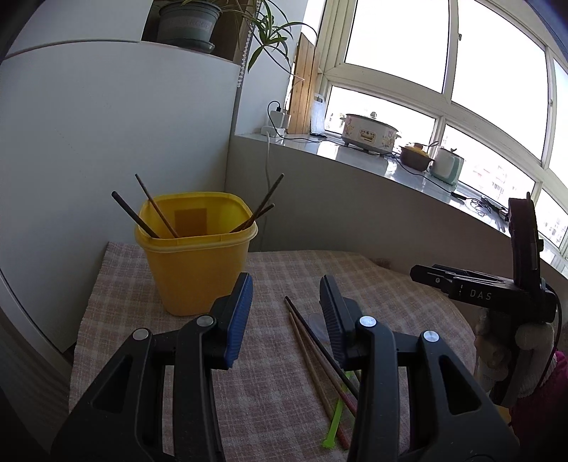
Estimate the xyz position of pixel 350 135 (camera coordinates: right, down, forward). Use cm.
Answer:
(29.2, -39.6, 88.7)

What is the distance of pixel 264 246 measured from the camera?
0.653 m

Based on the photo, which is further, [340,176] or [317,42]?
[317,42]

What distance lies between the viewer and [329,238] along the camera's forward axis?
56.3 cm

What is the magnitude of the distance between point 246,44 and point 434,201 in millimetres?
608

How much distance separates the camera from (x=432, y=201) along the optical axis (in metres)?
0.425

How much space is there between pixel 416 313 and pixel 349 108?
1.127m

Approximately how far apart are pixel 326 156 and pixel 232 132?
266mm

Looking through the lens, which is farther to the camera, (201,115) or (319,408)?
(201,115)

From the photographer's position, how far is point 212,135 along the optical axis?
49.5 cm

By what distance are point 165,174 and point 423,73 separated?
1308 mm

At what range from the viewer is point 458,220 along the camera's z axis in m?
0.407

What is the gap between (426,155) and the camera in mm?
835

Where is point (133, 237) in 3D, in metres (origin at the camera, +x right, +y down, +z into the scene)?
(-0.315, 0.028, 0.375)

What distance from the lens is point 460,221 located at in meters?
0.405

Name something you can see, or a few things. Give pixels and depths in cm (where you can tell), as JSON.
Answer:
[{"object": "yellow tub", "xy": [193, 248], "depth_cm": 20.4}, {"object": "green plastic spoon", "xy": [335, 423]}, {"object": "pink checked cloth", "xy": [269, 401], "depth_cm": 19.0}]

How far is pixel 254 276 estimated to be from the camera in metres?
0.375

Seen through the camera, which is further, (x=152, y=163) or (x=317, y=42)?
(x=317, y=42)
